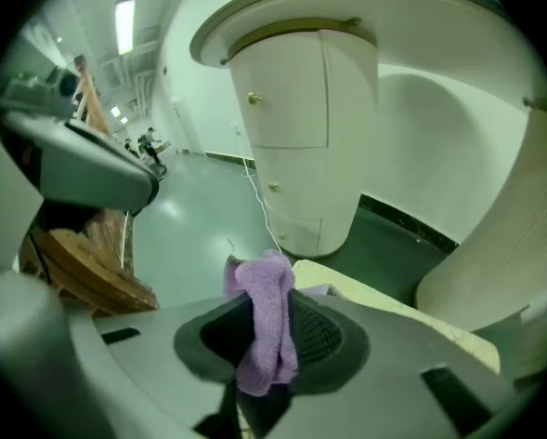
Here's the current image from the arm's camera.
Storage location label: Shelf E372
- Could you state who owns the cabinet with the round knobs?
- The photo does not show who owns the cabinet, so I cannot tell.
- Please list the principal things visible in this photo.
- In view are a cloth held in a gripper, a pale cabinet with knobs, a cable, a smooth floor, ceiling lights, robotic equipment on the left and a person in the distance.
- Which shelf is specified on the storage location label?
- Shelf E372.
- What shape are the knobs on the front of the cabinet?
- The knobs are round.
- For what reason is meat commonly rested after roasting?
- Resting allows the meat to retain more of its juices when it is carved.
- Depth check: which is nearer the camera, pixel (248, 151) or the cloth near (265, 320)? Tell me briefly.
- It's the cloth near (265, 320).
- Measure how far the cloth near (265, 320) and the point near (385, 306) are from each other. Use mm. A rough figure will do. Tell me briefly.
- roughly 119mm
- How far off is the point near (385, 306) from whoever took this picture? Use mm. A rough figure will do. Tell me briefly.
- About 102mm.
